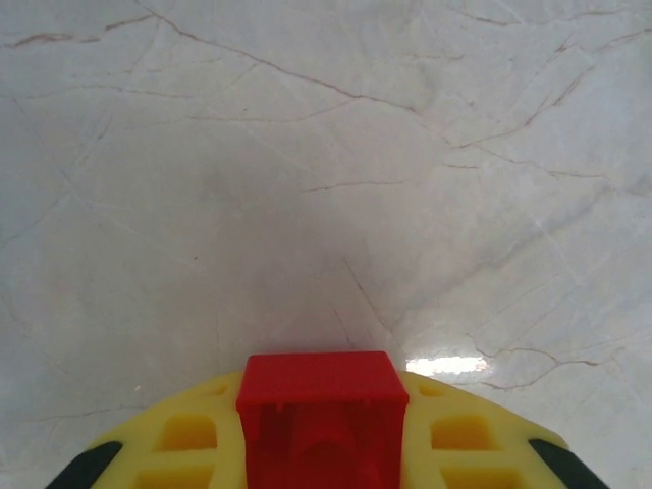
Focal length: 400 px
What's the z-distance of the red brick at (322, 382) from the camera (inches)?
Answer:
About 3.1 in.
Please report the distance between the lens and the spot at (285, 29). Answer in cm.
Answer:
About 8.5 cm.
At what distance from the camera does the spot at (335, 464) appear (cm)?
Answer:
About 7.5 cm.
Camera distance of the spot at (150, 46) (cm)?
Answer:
About 8.2 cm.
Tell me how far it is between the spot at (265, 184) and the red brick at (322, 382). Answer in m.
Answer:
About 0.044 m.
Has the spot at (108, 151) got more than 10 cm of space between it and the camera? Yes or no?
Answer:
No.
